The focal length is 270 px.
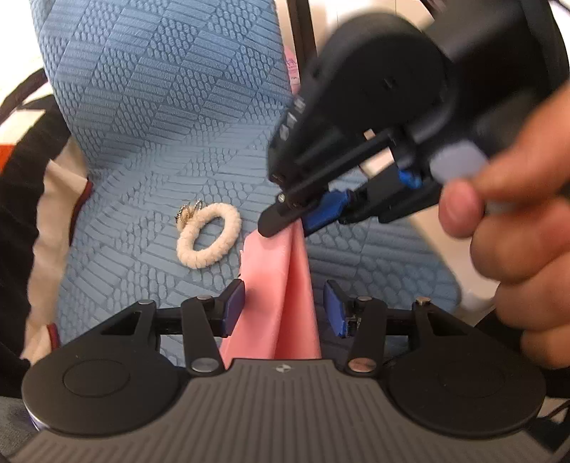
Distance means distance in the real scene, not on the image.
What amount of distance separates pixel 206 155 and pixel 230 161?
4.3 centimetres

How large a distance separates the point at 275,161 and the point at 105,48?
362 mm

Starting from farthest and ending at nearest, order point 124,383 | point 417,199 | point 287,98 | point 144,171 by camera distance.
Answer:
point 287,98 > point 144,171 > point 417,199 > point 124,383

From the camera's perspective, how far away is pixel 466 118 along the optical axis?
78mm

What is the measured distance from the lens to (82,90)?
0.278 meters

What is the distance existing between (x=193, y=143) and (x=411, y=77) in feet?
1.173

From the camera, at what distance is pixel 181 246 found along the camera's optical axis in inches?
9.21

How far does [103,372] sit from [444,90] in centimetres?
13.3

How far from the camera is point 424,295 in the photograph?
0.190 m

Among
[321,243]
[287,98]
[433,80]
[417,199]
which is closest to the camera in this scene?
[433,80]

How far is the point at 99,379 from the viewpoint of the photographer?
0.147 ft

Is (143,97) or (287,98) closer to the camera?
(143,97)

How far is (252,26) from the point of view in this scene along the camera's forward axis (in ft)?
1.042

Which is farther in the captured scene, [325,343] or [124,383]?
[325,343]

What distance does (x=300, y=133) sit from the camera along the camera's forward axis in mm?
106

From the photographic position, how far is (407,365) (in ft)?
0.184

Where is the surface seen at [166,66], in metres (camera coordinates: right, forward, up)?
(-0.175, 0.316, 0.234)

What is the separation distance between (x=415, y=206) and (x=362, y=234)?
0.079 meters

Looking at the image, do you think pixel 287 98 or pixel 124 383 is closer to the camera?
pixel 124 383

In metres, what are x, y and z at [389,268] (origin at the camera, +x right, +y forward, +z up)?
(0.086, 0.212, -0.034)

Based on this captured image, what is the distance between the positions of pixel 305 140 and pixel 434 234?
0.181m

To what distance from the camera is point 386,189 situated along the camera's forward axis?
160mm

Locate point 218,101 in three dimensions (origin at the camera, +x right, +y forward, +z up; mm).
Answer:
(-105, 382, 196)
